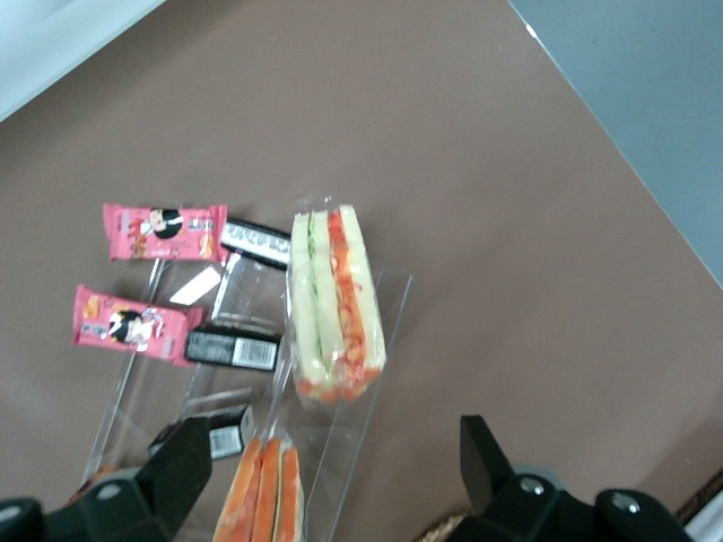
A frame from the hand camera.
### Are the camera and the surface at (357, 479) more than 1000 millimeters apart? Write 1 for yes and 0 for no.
0

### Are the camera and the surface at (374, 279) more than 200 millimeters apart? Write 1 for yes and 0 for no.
1

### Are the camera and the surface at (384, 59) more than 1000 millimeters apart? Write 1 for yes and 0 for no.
0

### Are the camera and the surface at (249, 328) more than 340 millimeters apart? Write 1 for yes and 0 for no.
1

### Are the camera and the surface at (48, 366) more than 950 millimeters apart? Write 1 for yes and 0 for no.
0

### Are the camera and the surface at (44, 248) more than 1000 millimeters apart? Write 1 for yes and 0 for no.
0

